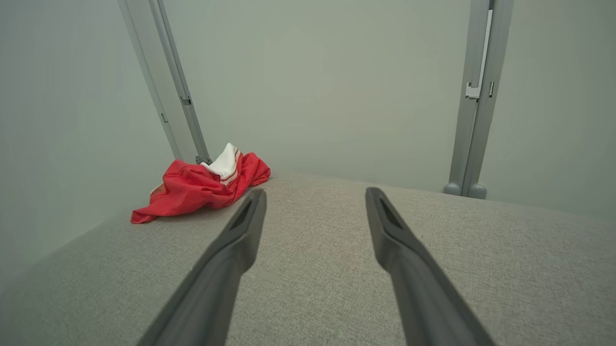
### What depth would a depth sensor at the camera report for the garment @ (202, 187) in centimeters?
37.5

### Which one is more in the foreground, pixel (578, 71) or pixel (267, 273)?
pixel (267, 273)

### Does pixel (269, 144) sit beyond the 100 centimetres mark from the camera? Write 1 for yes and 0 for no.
0

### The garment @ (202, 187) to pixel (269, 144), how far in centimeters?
49.4

